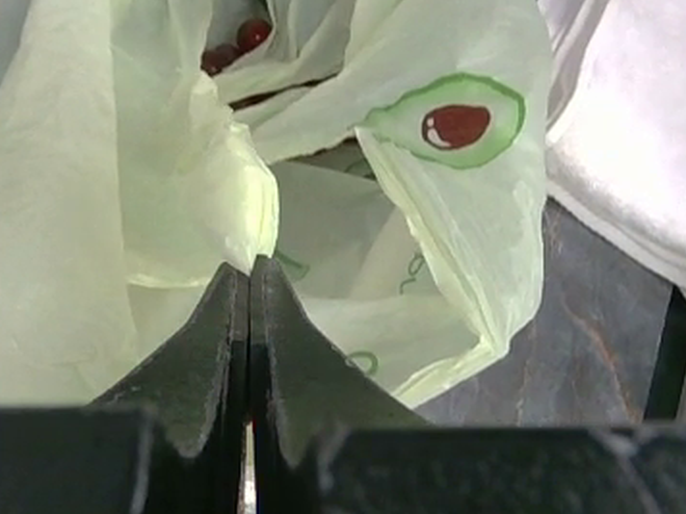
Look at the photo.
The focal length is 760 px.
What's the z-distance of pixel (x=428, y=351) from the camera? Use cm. 23.4 centimetres
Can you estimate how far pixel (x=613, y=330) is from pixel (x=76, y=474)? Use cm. 48.4 centimetres
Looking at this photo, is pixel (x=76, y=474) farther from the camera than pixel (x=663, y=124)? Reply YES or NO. NO
